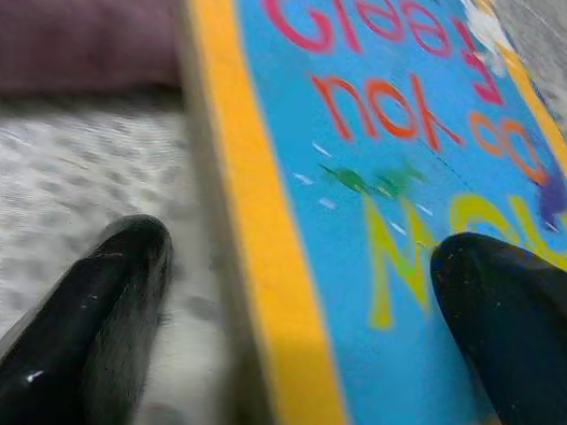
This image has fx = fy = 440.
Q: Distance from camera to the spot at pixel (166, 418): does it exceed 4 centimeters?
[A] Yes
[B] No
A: A
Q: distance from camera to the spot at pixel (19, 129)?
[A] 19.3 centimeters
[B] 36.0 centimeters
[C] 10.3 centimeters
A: C
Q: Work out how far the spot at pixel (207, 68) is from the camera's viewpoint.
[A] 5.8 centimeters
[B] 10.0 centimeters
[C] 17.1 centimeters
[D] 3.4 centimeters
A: B
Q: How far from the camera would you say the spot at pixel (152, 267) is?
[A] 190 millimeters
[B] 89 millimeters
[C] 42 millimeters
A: B
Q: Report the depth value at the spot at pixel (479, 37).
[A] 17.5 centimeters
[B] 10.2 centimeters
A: A
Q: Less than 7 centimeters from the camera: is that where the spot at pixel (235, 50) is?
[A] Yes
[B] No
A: B
